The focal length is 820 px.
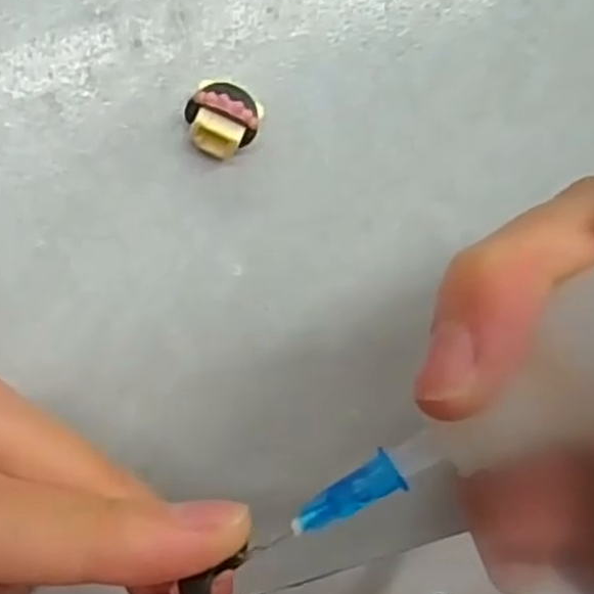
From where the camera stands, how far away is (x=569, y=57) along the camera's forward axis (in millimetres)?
208

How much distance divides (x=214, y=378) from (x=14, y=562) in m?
0.078

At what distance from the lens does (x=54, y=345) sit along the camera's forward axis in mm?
182

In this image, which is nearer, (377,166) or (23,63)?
(23,63)

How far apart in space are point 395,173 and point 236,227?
4.0 cm

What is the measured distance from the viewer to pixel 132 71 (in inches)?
7.19

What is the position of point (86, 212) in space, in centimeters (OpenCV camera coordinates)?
(-4.8, -1.9, 18.3)

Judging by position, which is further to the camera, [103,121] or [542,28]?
[542,28]

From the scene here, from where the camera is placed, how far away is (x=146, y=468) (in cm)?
18.9

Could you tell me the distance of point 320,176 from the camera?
0.638 ft

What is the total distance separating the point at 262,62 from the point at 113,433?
0.303 feet

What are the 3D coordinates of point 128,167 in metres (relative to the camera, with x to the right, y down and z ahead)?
(-0.039, -0.030, 0.184)

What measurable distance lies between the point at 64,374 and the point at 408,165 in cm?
9.5

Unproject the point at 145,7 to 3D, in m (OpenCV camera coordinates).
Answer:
(-0.034, -0.066, 0.183)

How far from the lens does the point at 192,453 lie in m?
0.190

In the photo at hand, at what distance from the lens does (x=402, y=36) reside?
198 mm

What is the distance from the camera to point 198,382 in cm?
19.0

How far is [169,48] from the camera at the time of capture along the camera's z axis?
18.4 centimetres

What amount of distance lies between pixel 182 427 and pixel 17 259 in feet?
0.178

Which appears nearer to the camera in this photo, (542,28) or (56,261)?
(56,261)

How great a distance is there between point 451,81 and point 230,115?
2.33 inches
